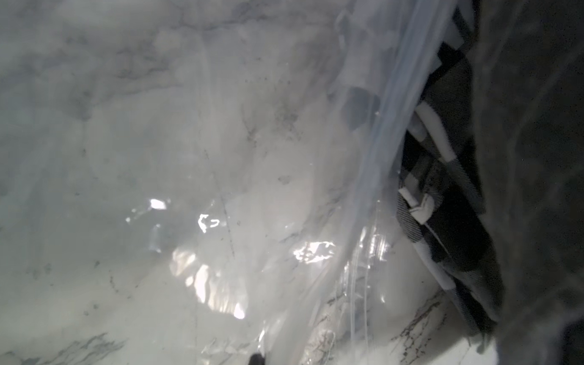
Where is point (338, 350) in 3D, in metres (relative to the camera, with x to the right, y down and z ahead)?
(0.027, 0.091, 0.161)

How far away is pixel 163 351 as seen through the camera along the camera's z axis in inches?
5.04

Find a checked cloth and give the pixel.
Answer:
[440,210]

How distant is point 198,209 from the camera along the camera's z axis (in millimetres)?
135

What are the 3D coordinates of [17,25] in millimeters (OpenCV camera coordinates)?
(-114, -61, 110)

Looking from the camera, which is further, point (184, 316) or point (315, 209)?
point (315, 209)

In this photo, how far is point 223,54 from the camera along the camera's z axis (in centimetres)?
13.9

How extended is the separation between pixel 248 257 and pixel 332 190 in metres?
0.06

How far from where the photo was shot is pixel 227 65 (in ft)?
0.46

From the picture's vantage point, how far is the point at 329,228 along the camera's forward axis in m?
0.16

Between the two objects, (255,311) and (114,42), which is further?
(255,311)

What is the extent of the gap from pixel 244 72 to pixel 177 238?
83mm

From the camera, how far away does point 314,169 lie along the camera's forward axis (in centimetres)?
15.5

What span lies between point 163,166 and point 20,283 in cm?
7.7

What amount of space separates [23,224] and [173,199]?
6.3 centimetres

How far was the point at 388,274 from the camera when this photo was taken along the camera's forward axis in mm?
172

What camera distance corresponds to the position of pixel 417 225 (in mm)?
161
